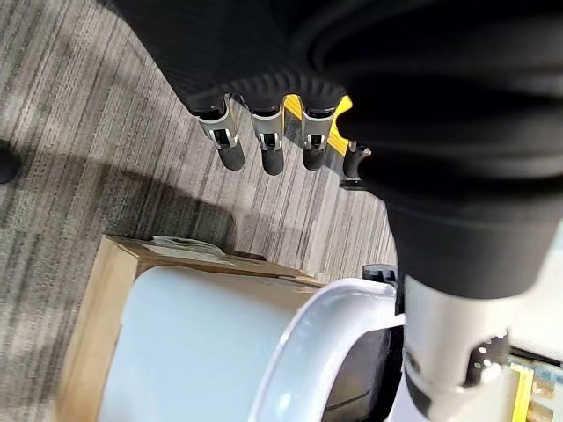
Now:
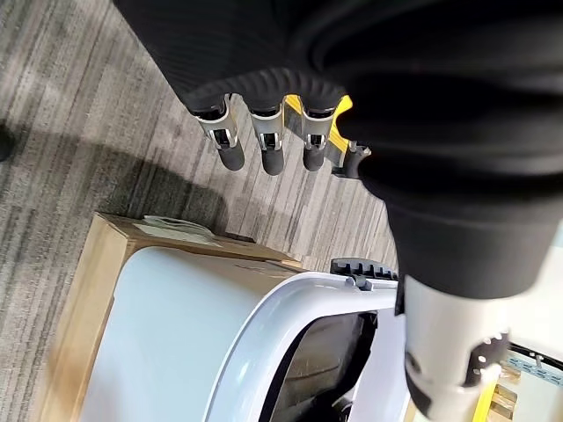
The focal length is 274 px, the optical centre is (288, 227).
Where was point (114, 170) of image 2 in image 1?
[122, 191]
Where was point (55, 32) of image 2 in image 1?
[61, 53]
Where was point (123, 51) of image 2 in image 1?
[129, 70]
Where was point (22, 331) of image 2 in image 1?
[27, 365]
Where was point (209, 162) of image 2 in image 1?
[217, 179]
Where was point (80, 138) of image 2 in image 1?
[87, 158]
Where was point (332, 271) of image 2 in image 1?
[365, 279]
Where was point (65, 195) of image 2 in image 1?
[72, 218]
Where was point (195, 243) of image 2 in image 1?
[207, 262]
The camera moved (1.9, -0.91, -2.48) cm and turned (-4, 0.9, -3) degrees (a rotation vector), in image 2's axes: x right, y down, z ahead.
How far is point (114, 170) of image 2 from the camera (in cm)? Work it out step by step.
Same point in image 1: (122, 191)
Lens distortion: small
With the camera's turn undone = (122, 191) rotated by (4, -0.9, 3) degrees = (117, 162)
Shift in y = 162 - 170 = -8 px, too small to triangulate
Estimated depth ≈ 46.3 cm
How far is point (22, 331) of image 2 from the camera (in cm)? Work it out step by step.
Same point in image 1: (27, 365)
Lens distortion: small
With the camera's turn undone = (27, 365) rotated by (4, -0.9, 3) degrees = (20, 330)
Shift in x = 20 - 22 = -2 px, too small to triangulate
Estimated depth ≈ 41.7 cm
